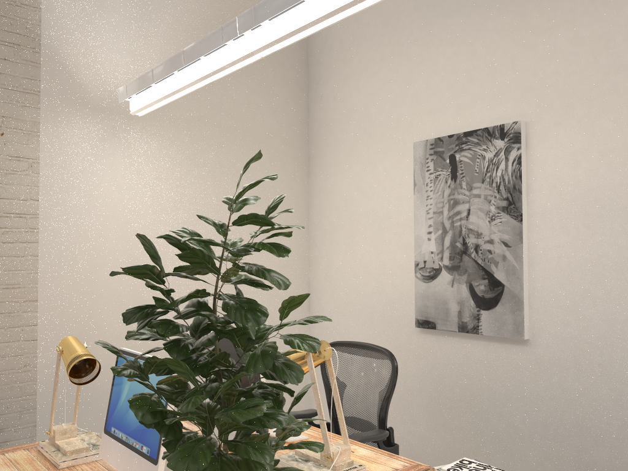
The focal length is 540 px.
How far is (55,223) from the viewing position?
3064 millimetres

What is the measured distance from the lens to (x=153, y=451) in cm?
179

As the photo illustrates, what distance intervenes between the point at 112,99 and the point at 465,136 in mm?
2133

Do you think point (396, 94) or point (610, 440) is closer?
point (610, 440)

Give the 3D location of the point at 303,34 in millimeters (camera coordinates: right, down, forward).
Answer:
(-39, -766, 1984)

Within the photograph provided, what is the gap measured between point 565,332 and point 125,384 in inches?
84.1

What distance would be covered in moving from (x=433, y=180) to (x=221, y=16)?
1.90m

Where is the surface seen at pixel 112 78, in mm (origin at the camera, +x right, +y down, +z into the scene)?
(-1224, -1003, 3303)

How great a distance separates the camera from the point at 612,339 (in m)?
2.62

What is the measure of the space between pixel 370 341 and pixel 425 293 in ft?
2.07

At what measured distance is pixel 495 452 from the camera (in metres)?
3.07

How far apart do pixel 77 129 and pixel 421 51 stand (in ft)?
7.14

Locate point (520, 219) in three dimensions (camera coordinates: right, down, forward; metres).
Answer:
(1.11, -0.13, 2.94)

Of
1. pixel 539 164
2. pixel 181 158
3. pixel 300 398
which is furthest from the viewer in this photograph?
pixel 181 158

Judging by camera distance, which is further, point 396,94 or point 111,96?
point 396,94

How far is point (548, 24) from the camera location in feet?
9.48

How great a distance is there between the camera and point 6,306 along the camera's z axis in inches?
114

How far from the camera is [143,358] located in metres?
1.98

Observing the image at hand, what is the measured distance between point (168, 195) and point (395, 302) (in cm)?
165

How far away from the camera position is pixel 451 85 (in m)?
3.34

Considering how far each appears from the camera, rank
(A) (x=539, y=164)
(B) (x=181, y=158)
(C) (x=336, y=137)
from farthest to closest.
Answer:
(C) (x=336, y=137) → (B) (x=181, y=158) → (A) (x=539, y=164)

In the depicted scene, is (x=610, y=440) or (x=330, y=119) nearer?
(x=610, y=440)

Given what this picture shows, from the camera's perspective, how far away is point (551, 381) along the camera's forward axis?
2843mm
